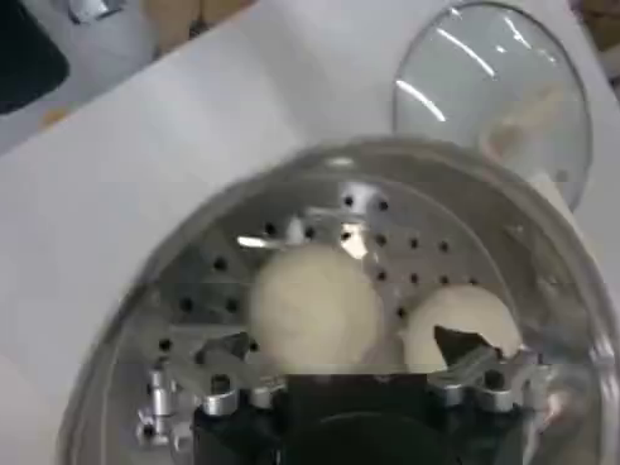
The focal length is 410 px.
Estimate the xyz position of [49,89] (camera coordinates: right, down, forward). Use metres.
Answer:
(-0.504, -0.277, 0.811)

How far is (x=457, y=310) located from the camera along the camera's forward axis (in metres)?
0.251

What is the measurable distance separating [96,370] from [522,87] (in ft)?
1.780

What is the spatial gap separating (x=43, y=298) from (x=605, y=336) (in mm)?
403

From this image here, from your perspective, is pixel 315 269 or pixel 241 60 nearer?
pixel 315 269

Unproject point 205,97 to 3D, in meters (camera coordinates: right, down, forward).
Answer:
(-0.098, -0.126, 0.390)

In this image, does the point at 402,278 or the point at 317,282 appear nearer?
the point at 317,282

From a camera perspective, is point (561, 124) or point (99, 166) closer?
point (99, 166)

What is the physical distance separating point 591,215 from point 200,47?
1.696ft

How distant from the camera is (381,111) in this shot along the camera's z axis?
0.445 meters

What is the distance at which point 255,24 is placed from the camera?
41.0 cm

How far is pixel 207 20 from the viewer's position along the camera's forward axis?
41.95 inches

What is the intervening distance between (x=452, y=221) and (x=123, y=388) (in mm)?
222

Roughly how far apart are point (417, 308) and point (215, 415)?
0.585 ft

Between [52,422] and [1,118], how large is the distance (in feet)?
2.300

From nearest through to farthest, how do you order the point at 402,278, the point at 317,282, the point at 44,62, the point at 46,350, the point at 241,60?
the point at 317,282, the point at 402,278, the point at 46,350, the point at 241,60, the point at 44,62

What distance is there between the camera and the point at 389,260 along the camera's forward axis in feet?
0.884

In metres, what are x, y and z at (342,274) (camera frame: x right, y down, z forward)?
(0.018, 0.023, 0.225)

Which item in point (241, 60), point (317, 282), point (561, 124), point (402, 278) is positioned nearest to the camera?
point (317, 282)

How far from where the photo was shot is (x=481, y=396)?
12.6 centimetres

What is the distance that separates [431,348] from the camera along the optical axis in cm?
24.6

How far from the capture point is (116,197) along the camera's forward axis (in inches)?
14.26

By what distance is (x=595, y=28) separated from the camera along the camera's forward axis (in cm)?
121.6
